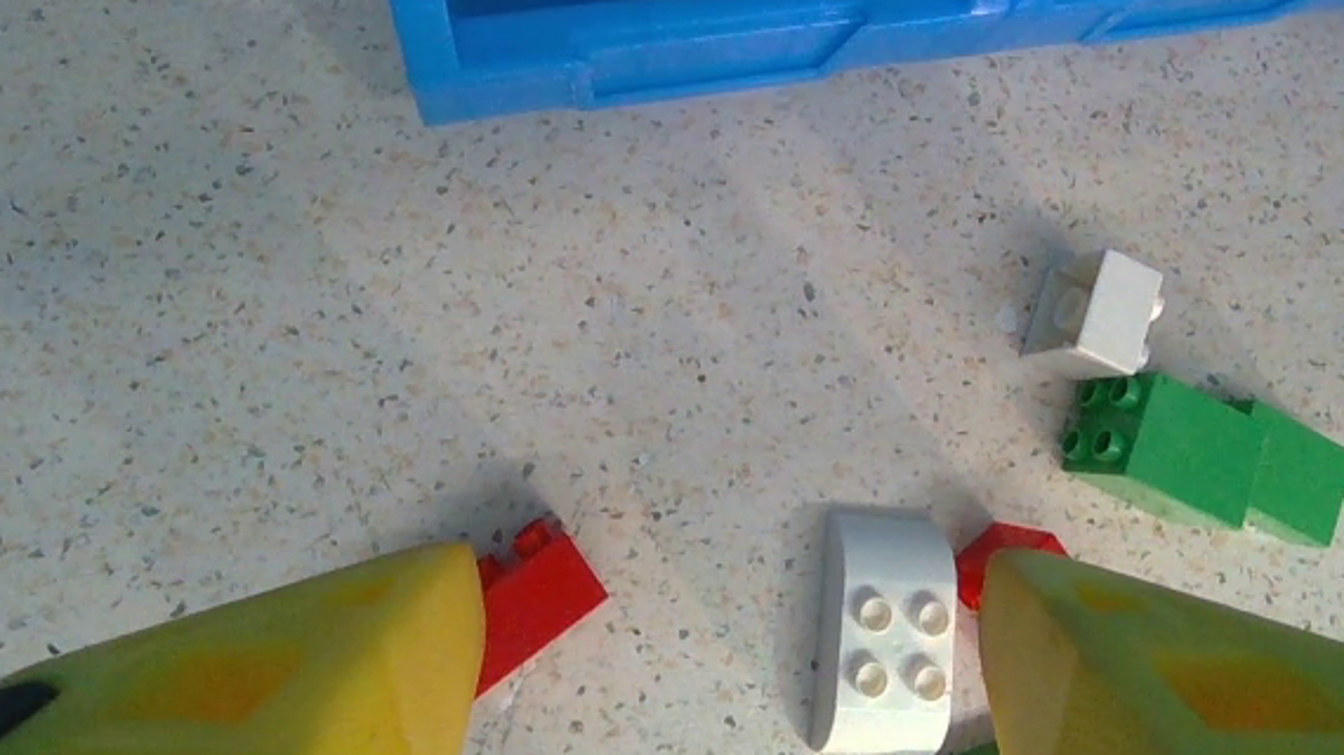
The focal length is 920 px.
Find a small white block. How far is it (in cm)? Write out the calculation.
Location: (887, 579)
Opposite edges: (878, 753), (895, 513)
Size in the image = sqrt((895 - 878)^2 + (753 - 513)^2) = 241 px
Real size ≈ 6.2 cm
Distance from the camera = focal length * real size / size in the image = 920 * 6.2 / 241 = 23.7 cm
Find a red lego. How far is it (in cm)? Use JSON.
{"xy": [545, 591], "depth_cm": 21.5}
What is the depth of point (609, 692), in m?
0.243
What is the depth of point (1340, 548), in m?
0.290
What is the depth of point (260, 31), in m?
0.258
